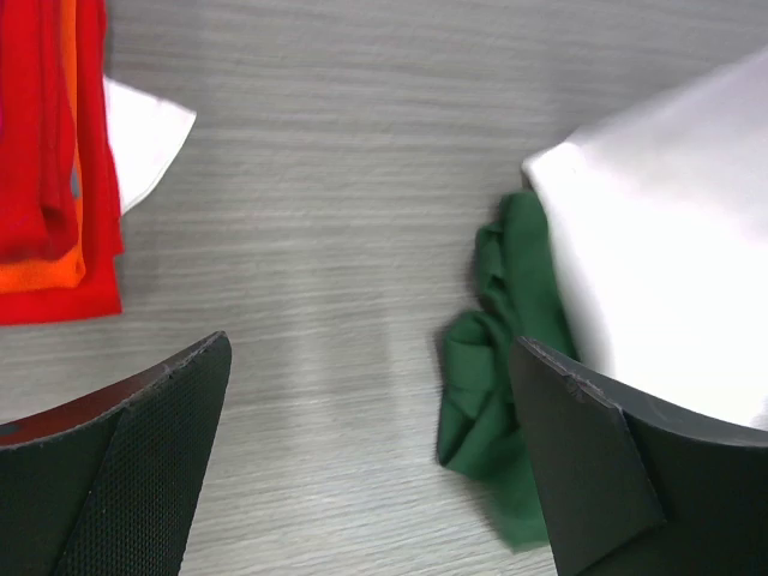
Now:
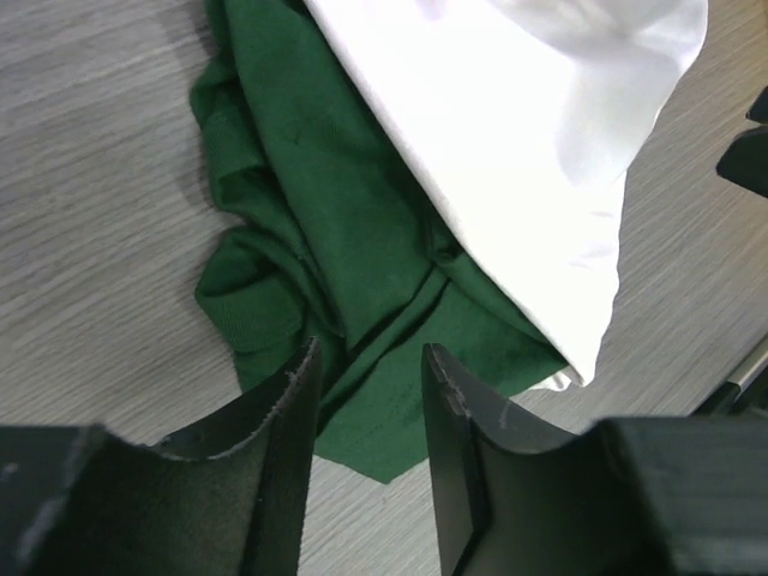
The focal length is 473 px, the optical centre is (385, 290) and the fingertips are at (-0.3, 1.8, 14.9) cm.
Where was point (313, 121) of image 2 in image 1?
[538, 278]
